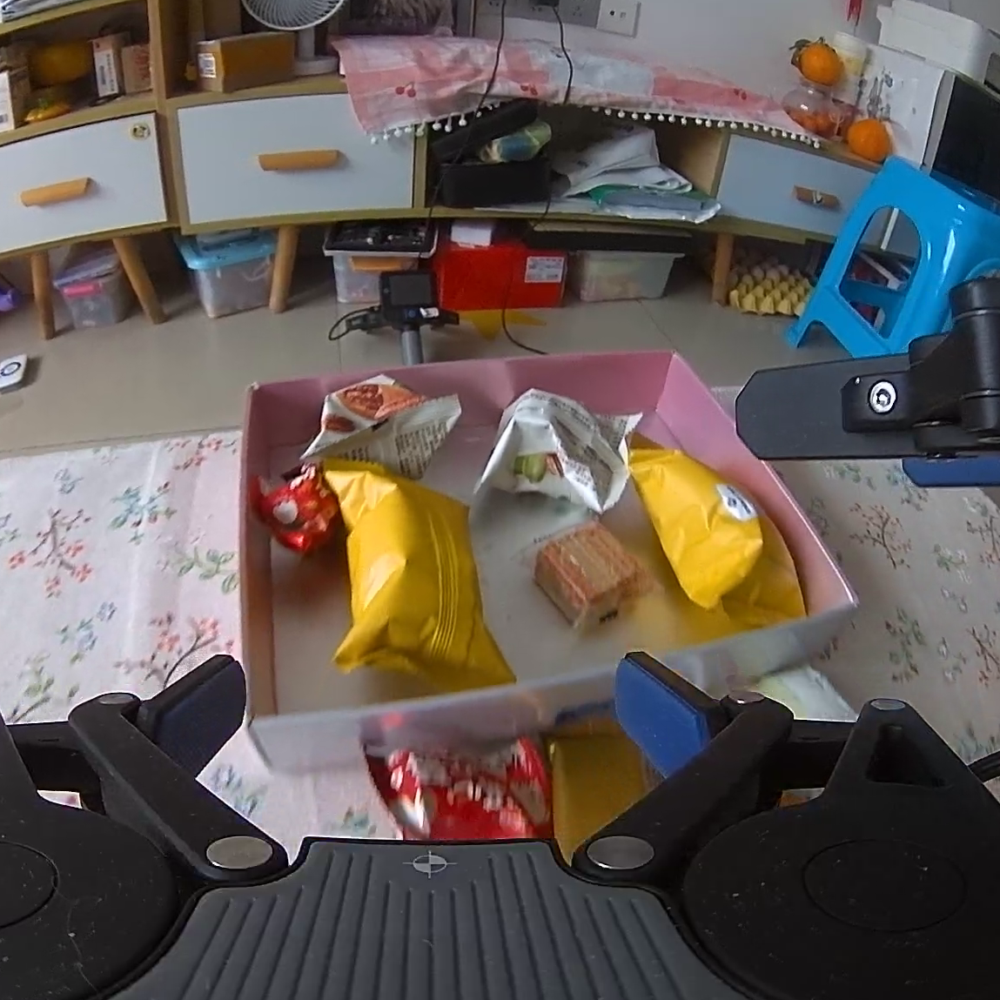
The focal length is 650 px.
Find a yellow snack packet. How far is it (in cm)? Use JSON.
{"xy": [413, 579], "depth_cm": 23.3}
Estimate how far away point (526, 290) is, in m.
1.106
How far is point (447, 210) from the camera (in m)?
0.978
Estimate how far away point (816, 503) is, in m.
0.351
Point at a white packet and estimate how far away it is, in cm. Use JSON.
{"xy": [553, 449], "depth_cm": 31.4}
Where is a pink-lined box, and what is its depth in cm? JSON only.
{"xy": [317, 716], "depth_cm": 20.1}
